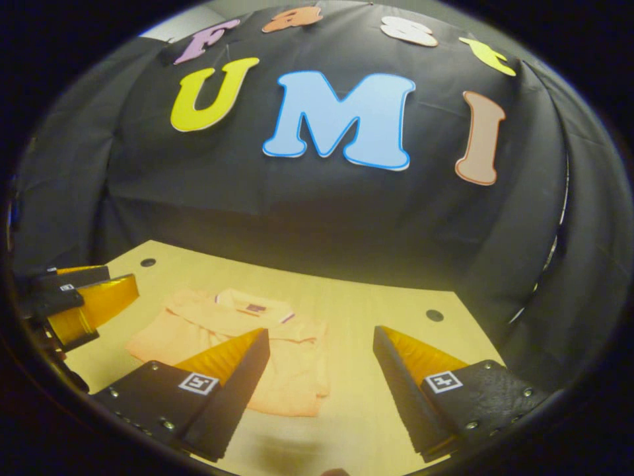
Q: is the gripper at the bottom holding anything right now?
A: no, its fingers look open and empty
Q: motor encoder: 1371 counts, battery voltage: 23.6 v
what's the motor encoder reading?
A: 1371 counts
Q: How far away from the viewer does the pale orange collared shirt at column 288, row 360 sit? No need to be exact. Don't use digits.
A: Two hundred ninety-six millimetres
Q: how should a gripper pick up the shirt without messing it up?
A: pinch the fabric gently and lift slowly so it doesn't bunch up or snag.
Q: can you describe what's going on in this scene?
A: a light wooden table stands in front of a black curtain with big colorful letters on it. there's clothing laid out on the table, and black and yellow gripper fingers reach in from the bottom and the left.
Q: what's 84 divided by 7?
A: 12
